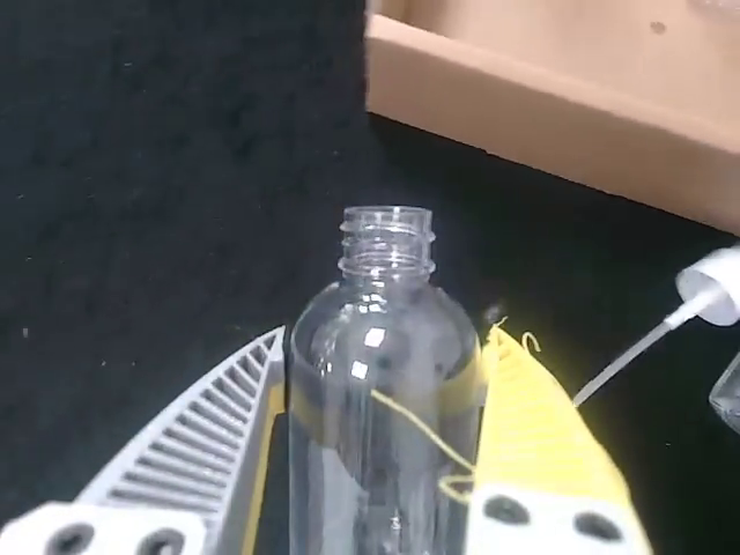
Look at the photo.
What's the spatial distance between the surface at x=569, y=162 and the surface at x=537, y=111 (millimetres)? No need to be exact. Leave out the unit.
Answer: 34
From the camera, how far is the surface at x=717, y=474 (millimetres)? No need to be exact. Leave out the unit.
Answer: 186
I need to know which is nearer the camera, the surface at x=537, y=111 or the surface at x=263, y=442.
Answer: surface at x=263, y=442
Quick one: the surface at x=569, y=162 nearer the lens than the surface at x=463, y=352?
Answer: no
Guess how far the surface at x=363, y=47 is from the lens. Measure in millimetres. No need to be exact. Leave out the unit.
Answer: 219
